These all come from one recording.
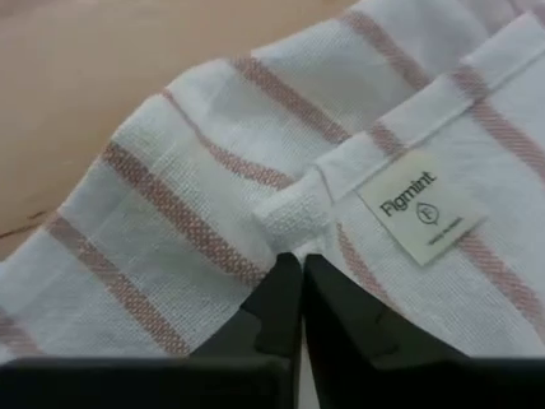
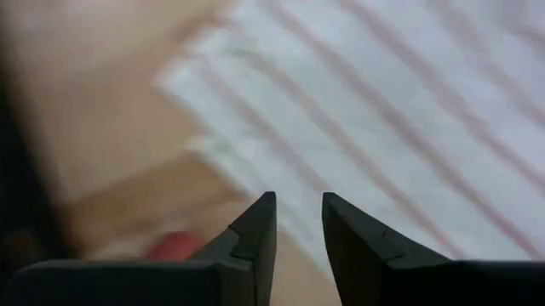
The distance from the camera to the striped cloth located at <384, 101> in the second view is 18.7 centimeters.
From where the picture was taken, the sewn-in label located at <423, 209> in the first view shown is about 14.5 centimeters away.
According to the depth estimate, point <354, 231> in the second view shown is 7.3 centimeters from the camera.
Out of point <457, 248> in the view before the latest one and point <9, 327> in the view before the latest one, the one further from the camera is point <457, 248> in the view before the latest one.
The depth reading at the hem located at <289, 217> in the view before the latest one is 12.7 centimeters.
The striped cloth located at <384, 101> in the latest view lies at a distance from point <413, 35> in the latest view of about 4.8 centimeters.
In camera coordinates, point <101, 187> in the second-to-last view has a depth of 12.1 centimeters.
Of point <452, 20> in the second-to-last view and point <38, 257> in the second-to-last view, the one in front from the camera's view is point <38, 257> in the second-to-last view.
